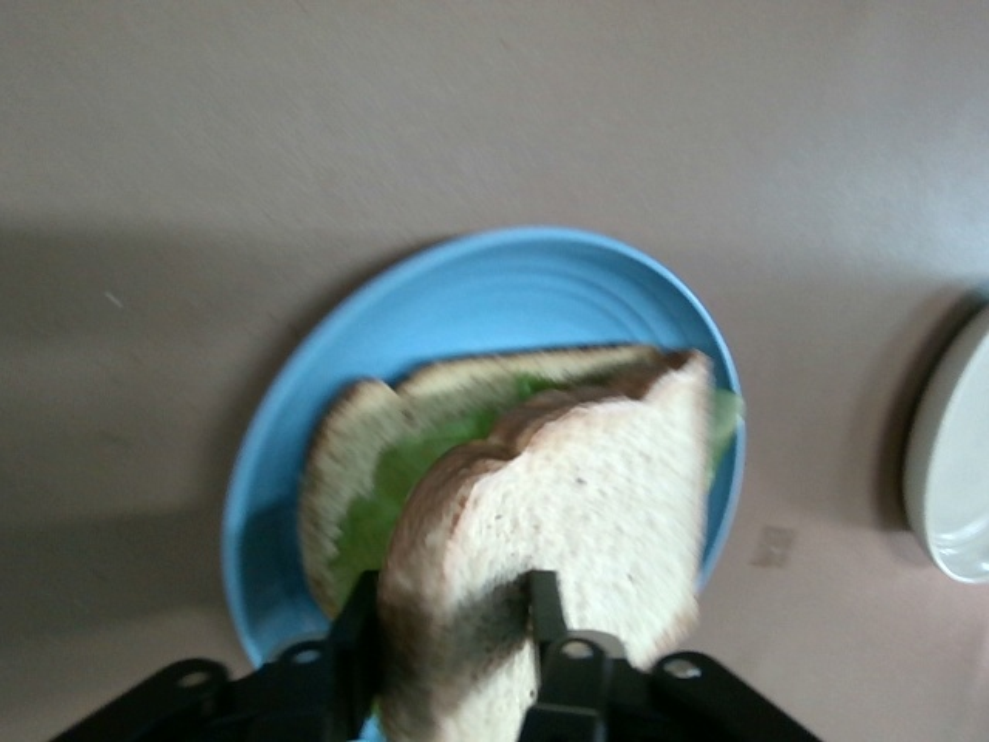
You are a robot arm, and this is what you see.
**How deep is the blue plate at [527, 286] relative to the fingertips, in the gripper's pointing direction, in cm?**
5.4 centimetres.

**How far left/right, up/down and in/out from the fingertips is the light brown bread slice at [581, 487], in cm?**
3.3 centimetres right, 3.2 centimetres up and 0.4 centimetres forward.

**Looking at the image, is the blue plate at [527, 286] situated on the gripper's left or right?**
Right.

**As the gripper's camera sees it, which way, up or down, to aim at the blue plate at [527, 286]?**
Up.

